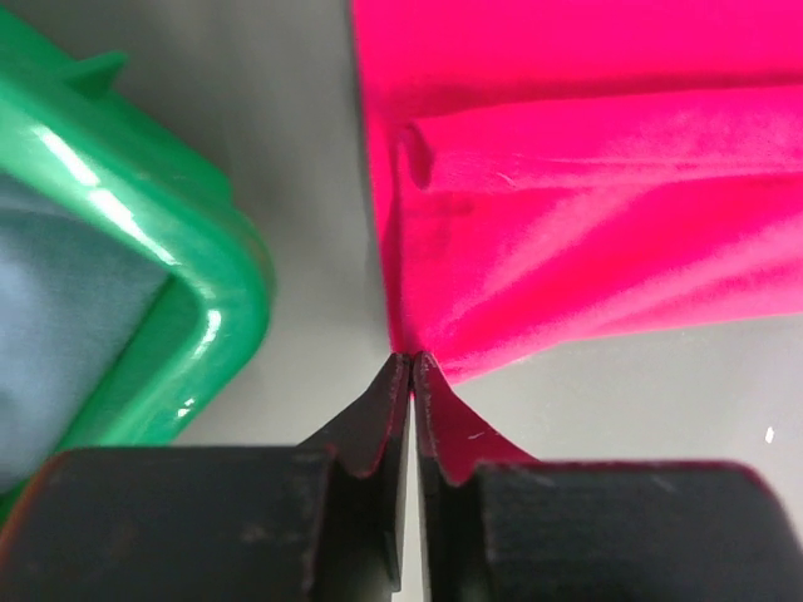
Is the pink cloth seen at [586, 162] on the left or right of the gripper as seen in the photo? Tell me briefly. In this image, the pink cloth seen at [586, 162] sits on the gripper's right.
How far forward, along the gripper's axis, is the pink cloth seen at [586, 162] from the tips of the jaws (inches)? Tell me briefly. The approach-axis offset between the TCP and the pink cloth seen at [586, 162] is 1.3 inches.
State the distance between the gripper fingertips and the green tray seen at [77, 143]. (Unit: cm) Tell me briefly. Straight-line range from the fingertips to the green tray seen at [77, 143]: 10.4 centimetres.
